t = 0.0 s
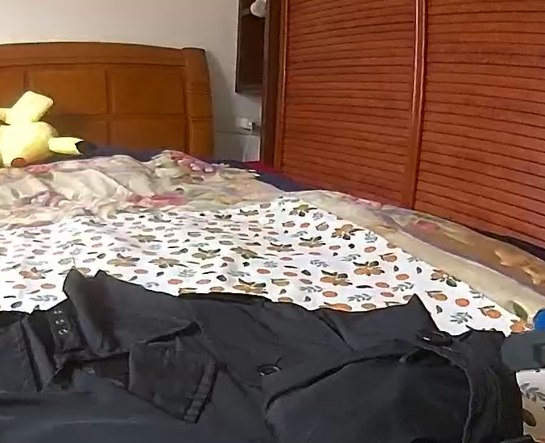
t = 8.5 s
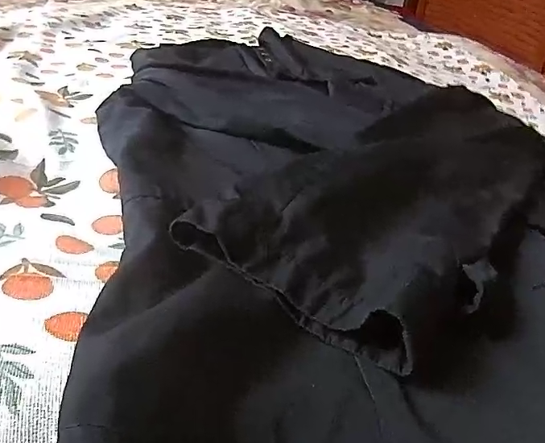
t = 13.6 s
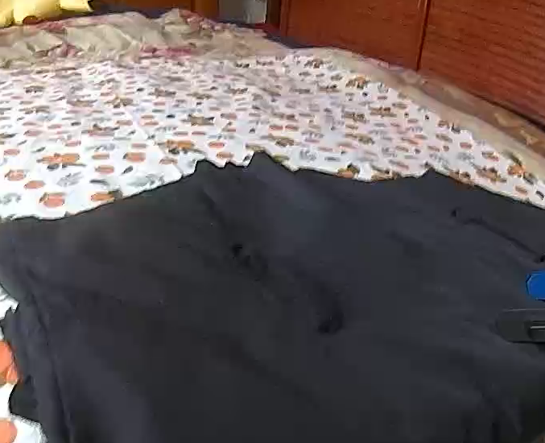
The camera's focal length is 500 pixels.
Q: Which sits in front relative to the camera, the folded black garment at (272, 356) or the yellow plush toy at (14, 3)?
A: The folded black garment.
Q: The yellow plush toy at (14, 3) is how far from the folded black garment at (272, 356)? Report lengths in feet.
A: 5.5 feet.
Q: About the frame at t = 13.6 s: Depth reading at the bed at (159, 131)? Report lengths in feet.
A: 2.1 feet.
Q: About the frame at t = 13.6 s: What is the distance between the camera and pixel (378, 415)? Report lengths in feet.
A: 0.6 feet.
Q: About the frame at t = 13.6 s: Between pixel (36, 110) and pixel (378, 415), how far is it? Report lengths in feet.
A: 2.3 feet.
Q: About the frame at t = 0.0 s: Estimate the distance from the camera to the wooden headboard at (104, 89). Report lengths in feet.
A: 6.0 feet.
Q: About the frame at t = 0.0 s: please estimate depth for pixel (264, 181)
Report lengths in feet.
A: 5.2 feet.
